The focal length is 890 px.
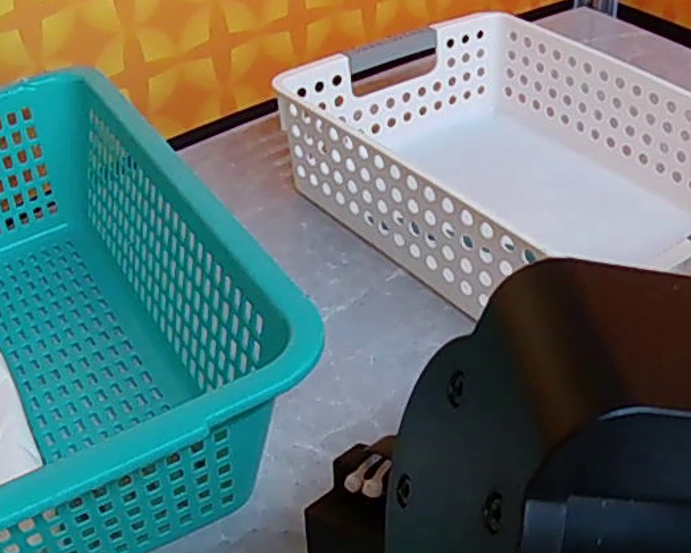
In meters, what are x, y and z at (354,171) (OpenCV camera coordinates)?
(0.005, -0.062, 0.530)

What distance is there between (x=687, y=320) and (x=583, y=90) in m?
0.522

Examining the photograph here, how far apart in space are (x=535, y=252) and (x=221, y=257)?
0.485 ft

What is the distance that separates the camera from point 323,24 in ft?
2.446

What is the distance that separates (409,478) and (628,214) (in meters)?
0.456

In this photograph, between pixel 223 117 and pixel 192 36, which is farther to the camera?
pixel 223 117

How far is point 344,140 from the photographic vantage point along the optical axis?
1.701 feet

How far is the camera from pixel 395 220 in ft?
1.692

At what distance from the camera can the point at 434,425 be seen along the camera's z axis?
15.4 centimetres

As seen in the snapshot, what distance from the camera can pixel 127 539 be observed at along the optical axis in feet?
1.178

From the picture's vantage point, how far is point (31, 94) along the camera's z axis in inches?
21.45

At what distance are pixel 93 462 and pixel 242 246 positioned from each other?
127 mm

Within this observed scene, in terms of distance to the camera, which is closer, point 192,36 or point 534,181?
point 534,181

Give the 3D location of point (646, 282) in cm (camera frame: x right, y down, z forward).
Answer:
(4.8, 0.1, 13.8)

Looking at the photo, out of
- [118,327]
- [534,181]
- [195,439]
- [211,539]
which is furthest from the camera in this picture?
[534,181]

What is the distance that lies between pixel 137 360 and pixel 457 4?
0.516 metres

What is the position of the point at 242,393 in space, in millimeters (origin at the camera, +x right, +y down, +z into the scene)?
(-36, 41, 314)

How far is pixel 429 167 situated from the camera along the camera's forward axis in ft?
2.059

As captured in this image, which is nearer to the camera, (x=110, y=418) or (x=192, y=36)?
(x=110, y=418)

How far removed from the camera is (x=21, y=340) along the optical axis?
502mm

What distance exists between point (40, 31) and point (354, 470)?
17.83 inches

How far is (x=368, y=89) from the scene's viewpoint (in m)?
0.698

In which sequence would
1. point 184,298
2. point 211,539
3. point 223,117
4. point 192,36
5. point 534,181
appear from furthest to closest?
1. point 223,117
2. point 192,36
3. point 534,181
4. point 184,298
5. point 211,539
